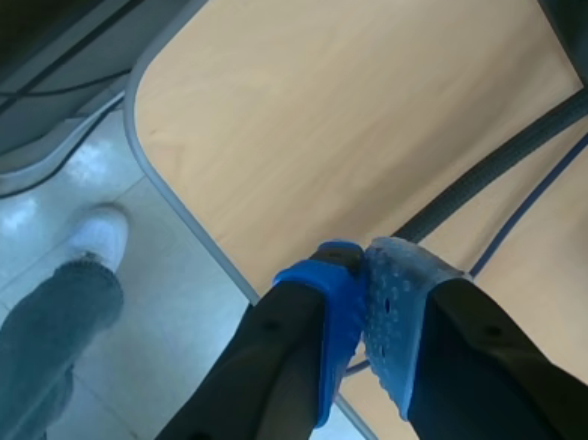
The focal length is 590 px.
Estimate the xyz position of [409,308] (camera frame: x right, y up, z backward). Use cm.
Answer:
(2.1, -1.6, -10.7)

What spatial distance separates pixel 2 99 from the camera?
21.47 inches

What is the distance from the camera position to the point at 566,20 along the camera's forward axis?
332mm

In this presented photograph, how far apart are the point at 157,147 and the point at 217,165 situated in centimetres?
3.6

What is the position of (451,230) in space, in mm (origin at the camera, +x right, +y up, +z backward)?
(100, -7, -373)

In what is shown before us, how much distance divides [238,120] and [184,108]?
1.25 inches

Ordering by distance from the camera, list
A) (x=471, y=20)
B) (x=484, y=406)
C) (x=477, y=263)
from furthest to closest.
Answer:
1. (x=477, y=263)
2. (x=471, y=20)
3. (x=484, y=406)

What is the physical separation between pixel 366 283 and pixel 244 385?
0.052 metres

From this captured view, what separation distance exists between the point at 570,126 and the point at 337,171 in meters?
0.144

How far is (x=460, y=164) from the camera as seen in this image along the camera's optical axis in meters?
0.359

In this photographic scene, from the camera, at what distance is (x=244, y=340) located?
0.296ft

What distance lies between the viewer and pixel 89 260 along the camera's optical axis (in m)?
1.040

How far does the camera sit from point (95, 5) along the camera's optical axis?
1.643 ft

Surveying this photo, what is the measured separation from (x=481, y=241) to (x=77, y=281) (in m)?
0.768

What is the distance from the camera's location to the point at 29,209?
1062 millimetres

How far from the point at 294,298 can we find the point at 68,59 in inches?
21.05

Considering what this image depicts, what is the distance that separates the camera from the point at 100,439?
1.207 m

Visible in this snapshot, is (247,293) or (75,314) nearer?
(247,293)

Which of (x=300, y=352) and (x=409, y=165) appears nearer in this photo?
(x=300, y=352)

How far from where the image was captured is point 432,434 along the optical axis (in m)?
0.101

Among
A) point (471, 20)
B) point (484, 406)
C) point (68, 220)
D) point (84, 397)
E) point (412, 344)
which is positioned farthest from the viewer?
point (84, 397)

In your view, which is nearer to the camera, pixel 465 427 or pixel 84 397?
pixel 465 427

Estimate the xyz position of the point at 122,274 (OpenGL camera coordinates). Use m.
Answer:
(-0.317, -0.101, -1.102)
